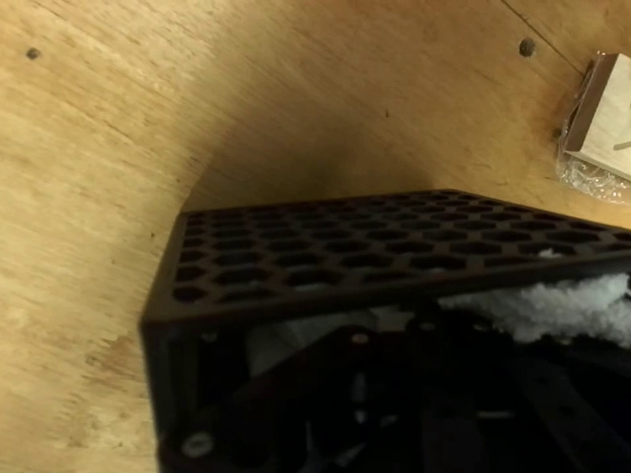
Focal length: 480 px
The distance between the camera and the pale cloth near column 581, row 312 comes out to 0.114 m.
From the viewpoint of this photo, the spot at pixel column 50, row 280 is 0.211 m away.
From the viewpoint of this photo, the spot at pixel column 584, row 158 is 0.251 m away.
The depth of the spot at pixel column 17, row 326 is 0.211 m.
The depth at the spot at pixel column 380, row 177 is 0.237 m.
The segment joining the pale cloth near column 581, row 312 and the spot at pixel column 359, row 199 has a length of 0.124 m.
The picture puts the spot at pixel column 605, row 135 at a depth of 0.244 m.
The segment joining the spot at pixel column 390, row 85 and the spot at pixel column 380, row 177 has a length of 0.044 m.
